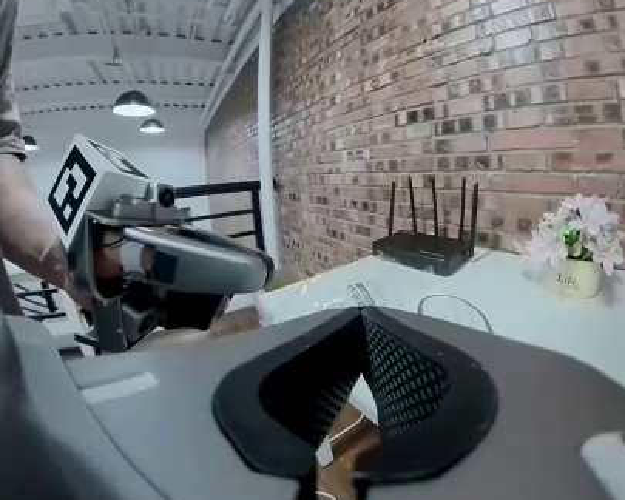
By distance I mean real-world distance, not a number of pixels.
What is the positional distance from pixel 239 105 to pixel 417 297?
311.1 centimetres

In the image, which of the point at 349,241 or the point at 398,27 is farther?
the point at 349,241

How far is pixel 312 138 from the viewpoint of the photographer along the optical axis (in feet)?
4.297

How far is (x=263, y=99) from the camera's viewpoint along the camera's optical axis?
1.493 metres

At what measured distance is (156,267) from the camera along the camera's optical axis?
145 mm

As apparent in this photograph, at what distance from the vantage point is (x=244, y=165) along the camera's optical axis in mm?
2727

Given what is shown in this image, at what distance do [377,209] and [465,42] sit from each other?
2.426 feet

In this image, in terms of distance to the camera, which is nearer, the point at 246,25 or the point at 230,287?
the point at 230,287

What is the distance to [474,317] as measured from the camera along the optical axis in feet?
1.170

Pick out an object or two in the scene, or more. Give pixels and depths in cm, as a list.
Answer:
- footwear [459, 309]: 38.9 cm

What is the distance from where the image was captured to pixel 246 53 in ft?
7.006

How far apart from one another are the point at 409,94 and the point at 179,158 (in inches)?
175.02

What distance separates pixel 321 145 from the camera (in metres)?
1.243

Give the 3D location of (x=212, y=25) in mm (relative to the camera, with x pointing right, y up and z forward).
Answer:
(-1434, 2631, 2014)

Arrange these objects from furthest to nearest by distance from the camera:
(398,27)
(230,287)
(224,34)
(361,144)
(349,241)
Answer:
(224,34)
(349,241)
(361,144)
(398,27)
(230,287)

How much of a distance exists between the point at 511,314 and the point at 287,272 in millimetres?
1631

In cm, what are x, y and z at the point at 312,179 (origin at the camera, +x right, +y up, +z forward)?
(-0.8, 43.5, 141.7)

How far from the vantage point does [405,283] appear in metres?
0.518
